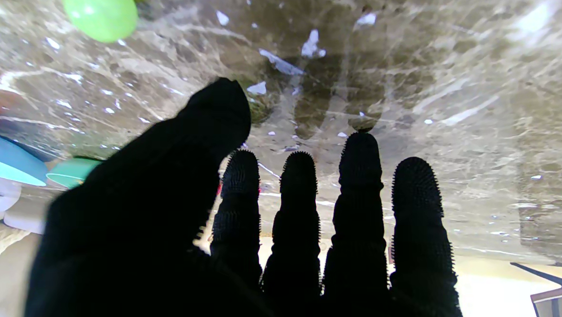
How far into the scene is the point at column 468, row 88, counting from the camera? [mm] Return JSON. Answer: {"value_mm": 96}
is the point at column 140, row 80 further away than 90 millimeters from cam
Return JSON. Answer: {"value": true}
So how far away from us is the point at column 85, row 22 in this picture? [mm] Return JSON. Answer: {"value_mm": 73}
What's the distance from my viewpoint to the point at column 506, row 69? [mm] Return JSON. Answer: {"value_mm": 86}
please estimate depth for the point at column 371, row 13
[mm] Return JSON. Answer: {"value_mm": 76}
i need the depth for the point at column 284, row 130
[mm] Return JSON. Answer: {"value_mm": 143}
In this picture, how far from the camera is the point at column 47, row 46? [mm] Return JSON. Answer: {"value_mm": 111}
